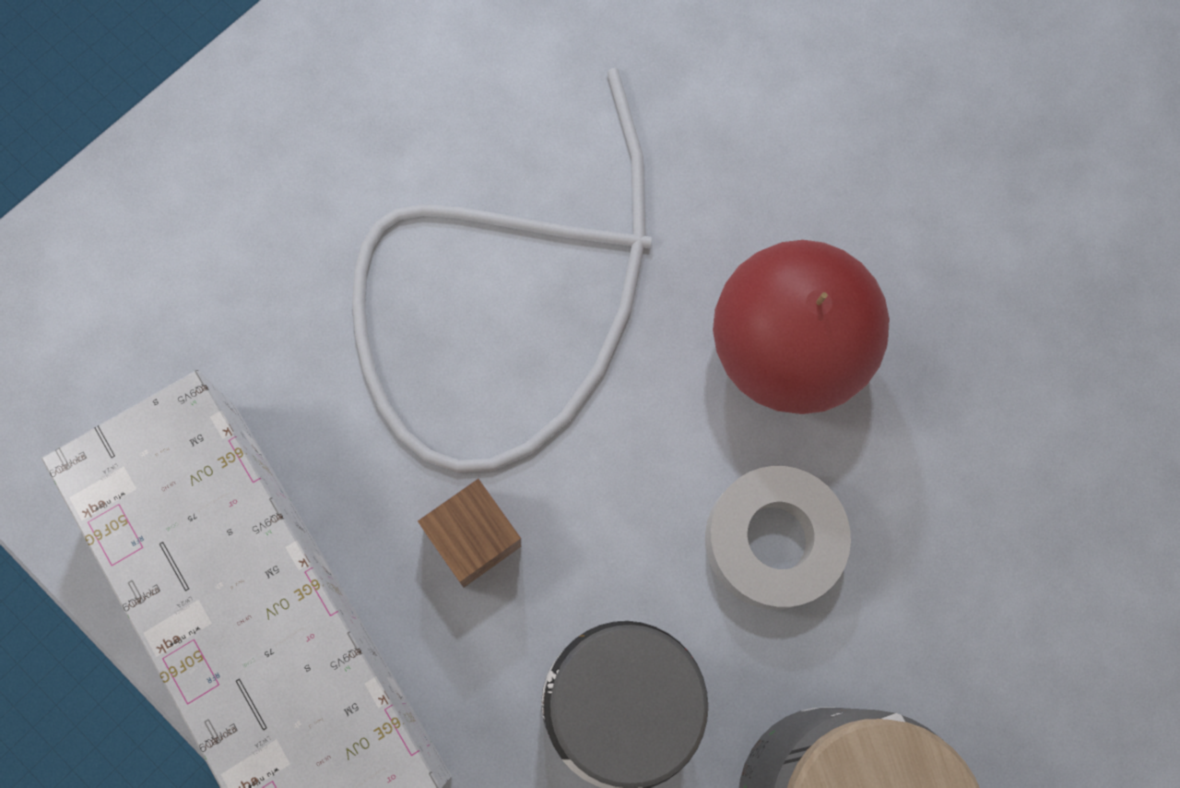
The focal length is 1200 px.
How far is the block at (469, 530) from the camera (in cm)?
54.7
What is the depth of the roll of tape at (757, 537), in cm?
57.1
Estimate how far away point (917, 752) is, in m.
0.464
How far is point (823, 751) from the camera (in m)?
0.462
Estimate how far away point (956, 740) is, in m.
0.566
